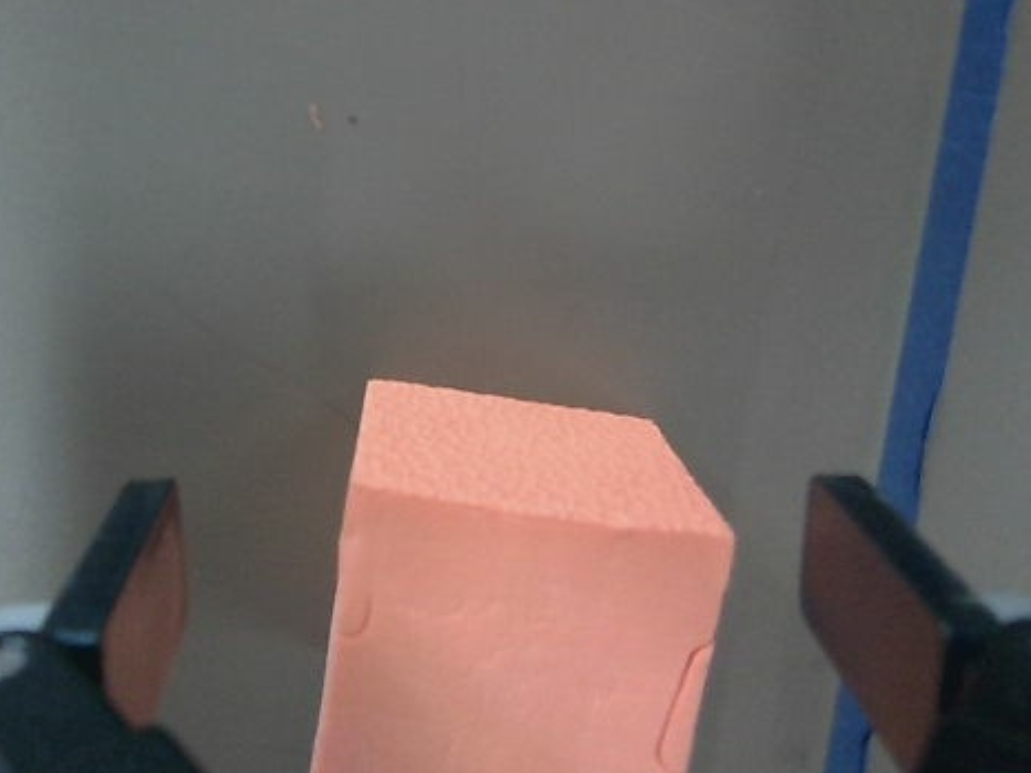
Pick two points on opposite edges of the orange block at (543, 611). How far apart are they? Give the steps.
Real size ≈ 5.7 cm
Opposite edges: (337, 585), (713, 633)
Apparent size = √((713 - 337)² + (633 - 585)²) = 379 px
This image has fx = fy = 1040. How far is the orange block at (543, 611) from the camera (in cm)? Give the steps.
Distance = focal length × real size / apparent size = 1040 × 5.7 / 379 = 15.6 cm
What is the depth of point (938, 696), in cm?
10.7
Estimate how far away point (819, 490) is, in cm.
14.0
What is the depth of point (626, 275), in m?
0.210
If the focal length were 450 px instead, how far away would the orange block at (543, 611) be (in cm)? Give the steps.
Distance = focal length × real size / apparent size = 450 × 5.7 / 379 = 6.8 cm
